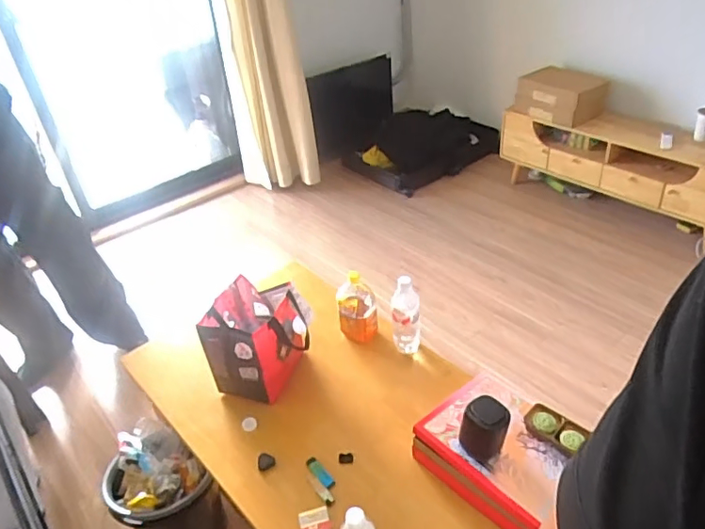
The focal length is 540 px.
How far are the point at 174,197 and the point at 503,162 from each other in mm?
1538

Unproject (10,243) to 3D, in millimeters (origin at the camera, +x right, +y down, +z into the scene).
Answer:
(-1135, -71, 1869)

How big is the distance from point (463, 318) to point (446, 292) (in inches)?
6.20

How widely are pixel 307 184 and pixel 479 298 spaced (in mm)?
1153

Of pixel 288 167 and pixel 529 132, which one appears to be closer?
pixel 529 132

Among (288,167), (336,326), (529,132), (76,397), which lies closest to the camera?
(336,326)

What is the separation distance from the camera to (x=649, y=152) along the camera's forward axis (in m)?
2.143

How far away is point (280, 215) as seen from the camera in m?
2.660

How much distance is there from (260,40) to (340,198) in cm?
83.7

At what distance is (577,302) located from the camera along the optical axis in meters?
2.005

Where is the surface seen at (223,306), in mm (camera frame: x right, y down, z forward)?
(-294, 96, 1259)

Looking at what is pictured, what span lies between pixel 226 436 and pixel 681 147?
79.78 inches

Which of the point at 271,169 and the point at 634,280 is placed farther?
the point at 271,169

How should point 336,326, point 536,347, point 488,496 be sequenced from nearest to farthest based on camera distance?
point 488,496 → point 336,326 → point 536,347

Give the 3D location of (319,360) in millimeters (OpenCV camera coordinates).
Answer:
(-80, 235, 1340)

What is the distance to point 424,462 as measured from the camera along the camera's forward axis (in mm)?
1078

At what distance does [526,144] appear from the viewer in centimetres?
234.2

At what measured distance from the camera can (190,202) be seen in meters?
2.429

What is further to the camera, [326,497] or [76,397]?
[76,397]

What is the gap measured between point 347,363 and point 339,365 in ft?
0.071

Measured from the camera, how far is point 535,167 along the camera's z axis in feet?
8.002

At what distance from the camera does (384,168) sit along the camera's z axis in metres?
2.614

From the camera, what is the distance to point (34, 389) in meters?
1.953
